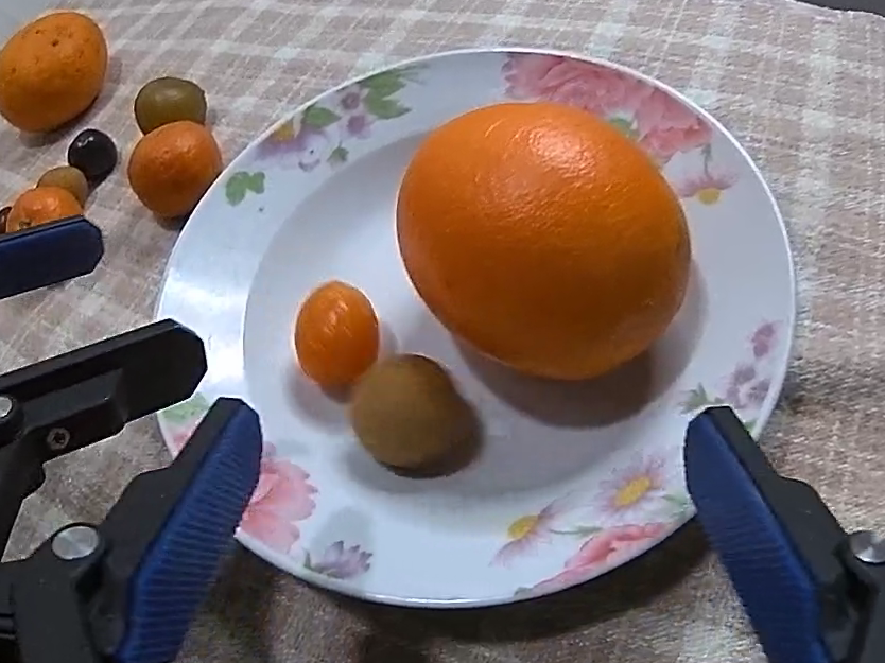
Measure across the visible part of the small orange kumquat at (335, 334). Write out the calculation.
Actual span ≈ 2.8 cm
Edges: (303, 374), (367, 298)
Span in the image = √((367 - 303)² + (374 - 298)²) = 99 px
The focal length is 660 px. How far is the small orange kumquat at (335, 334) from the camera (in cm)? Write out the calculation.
Distance = focal length · actual span / span in the image = 660 · 2.8 / 99 = 18.7 cm
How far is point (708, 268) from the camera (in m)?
0.169
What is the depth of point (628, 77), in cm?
20.4
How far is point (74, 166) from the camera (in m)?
0.270
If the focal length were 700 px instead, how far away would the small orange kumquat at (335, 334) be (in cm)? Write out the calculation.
Distance = focal length · actual span / span in the image = 700 · 2.8 / 99 = 19.8 cm
